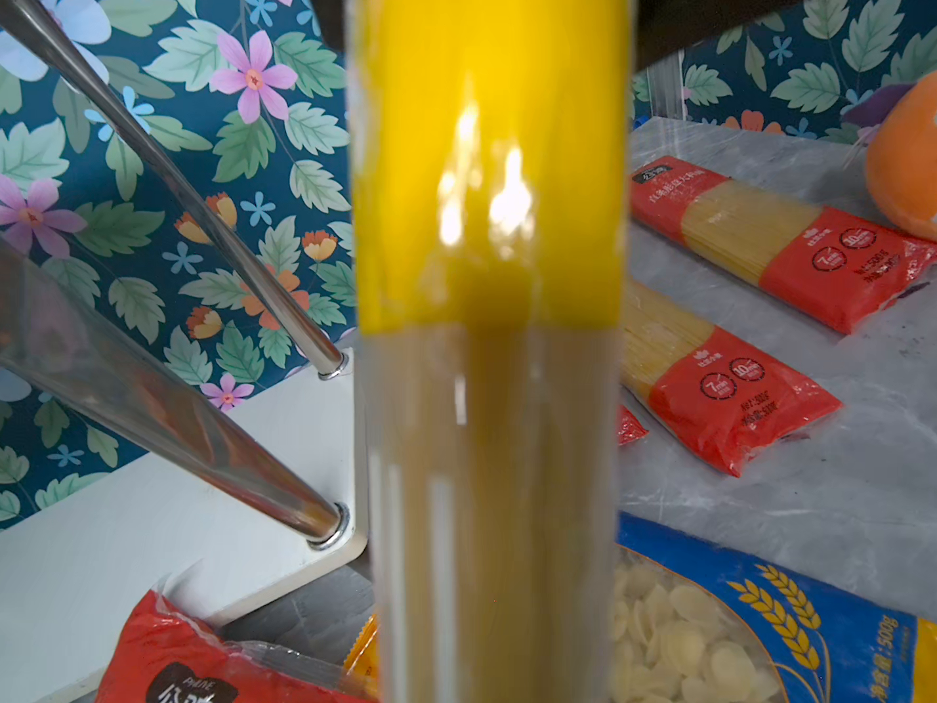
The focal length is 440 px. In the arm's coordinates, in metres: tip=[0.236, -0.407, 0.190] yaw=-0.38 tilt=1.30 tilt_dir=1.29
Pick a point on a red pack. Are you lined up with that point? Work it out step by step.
Red pack: pixel (728, 398)
Spot straight below the gripper: below the image
Gap right in the image ≈ 0.104 m
Gap up in the image ≈ 0.159 m
Image right, in the arm's axes = (cos(yaw), sin(yaw)) = (cos(-0.38), sin(-0.38)) = (0.929, -0.371)
Image up, in the arm's axes = (-sin(yaw), cos(yaw)) = (0.371, 0.929)
Move = gap right × image right + gap up × image up = 0.104 × (0.929, -0.371) + 0.159 × (0.371, 0.929) = (0.156, 0.109) m
Target = tip + move = (0.236, -0.407) + (0.156, 0.109) = (0.392, -0.298) m
Length of the move = √(0.156² + 0.109²) = 0.190 m
Lined up (within 0.02 m)? 0.190 ≥ 0.02, so no
